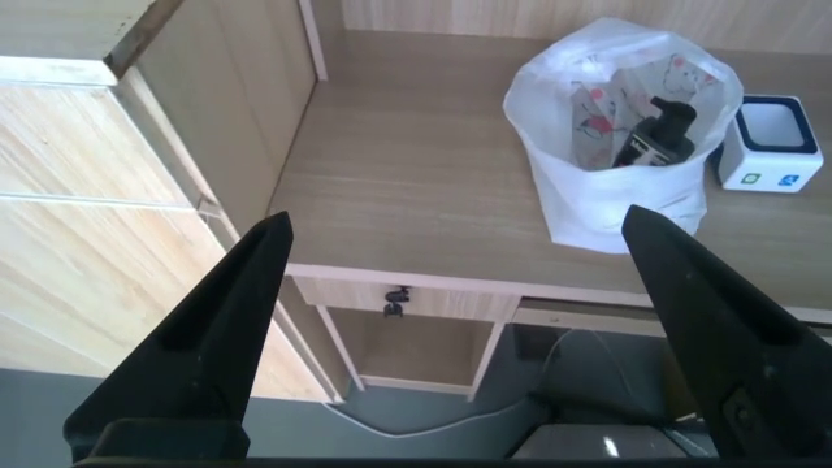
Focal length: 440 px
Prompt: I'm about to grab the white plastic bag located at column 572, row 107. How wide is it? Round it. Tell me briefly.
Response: Just about 0.24 m.

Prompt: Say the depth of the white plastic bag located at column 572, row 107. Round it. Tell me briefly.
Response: 0.60 m.

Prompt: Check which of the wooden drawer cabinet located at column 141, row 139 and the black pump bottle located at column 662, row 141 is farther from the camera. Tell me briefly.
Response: The black pump bottle.

